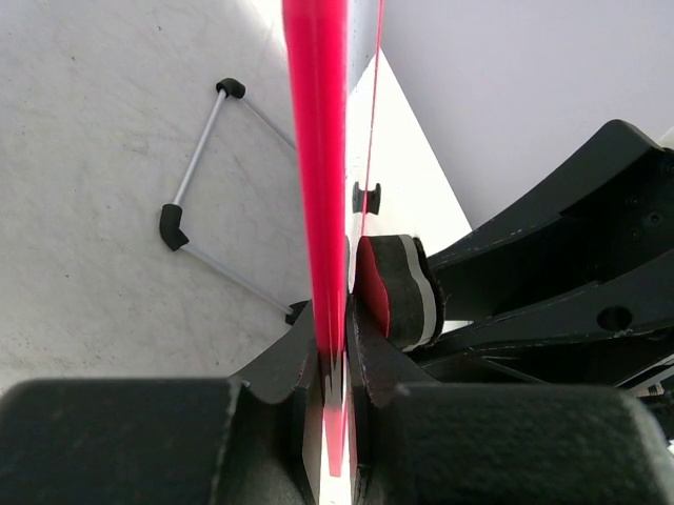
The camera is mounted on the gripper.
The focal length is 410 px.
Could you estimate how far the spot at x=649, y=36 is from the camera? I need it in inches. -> 24.2 inches, roughly.
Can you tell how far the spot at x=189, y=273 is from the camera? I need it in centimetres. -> Maybe 22.3 centimetres.
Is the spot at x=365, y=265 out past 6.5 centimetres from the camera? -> Yes.
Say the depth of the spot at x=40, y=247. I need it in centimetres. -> Looks like 16.8 centimetres.
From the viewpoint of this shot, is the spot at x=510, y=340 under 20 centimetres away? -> Yes.
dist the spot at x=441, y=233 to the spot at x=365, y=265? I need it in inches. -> It comes to 20.8 inches.
